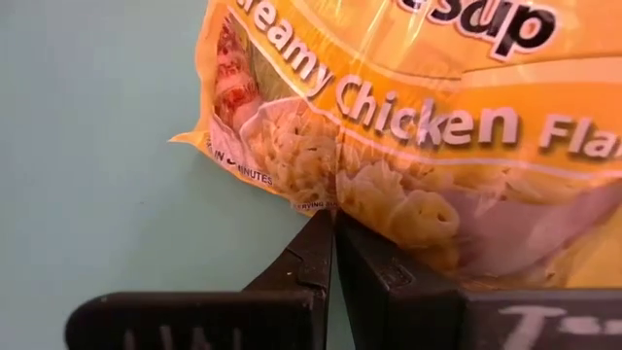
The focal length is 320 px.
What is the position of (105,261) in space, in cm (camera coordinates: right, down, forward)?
(-7.8, 3.3, 12.1)

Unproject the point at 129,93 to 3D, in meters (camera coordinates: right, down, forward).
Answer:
(-0.085, -0.039, 0.149)

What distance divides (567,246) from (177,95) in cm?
14.8

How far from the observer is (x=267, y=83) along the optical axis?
9.9cm

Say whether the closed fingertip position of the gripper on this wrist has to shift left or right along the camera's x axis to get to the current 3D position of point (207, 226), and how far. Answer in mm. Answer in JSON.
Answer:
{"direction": "left", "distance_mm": 49}

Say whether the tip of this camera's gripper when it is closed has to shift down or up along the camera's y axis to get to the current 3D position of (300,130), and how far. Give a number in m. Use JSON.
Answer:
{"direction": "up", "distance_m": 0.032}

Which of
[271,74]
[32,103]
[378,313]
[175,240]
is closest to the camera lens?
[378,313]

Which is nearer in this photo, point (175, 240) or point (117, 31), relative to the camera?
point (175, 240)

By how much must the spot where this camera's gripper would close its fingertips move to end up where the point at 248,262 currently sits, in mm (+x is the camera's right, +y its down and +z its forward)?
(-32, 12, 1)

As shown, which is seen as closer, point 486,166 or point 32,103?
point 486,166

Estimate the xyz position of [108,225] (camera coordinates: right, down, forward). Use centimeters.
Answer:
(-8.1, 2.0, 12.6)

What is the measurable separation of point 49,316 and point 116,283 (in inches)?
1.12

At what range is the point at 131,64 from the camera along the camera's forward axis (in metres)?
0.156

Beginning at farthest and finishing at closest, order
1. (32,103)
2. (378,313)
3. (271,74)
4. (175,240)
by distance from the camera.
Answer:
(32,103) > (175,240) > (271,74) > (378,313)

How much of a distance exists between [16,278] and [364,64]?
15.6 centimetres

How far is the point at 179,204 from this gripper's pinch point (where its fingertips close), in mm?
63

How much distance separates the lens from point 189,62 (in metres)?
0.149

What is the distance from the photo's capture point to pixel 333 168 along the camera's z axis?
0.303ft

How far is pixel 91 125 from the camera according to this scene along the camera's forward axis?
146 mm

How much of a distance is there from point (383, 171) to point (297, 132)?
2.9 cm

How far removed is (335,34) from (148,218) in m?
0.097

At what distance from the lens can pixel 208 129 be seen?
112 millimetres

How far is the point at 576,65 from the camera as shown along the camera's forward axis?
66mm

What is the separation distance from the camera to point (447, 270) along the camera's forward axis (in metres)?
0.077

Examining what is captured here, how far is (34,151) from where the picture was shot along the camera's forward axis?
148mm
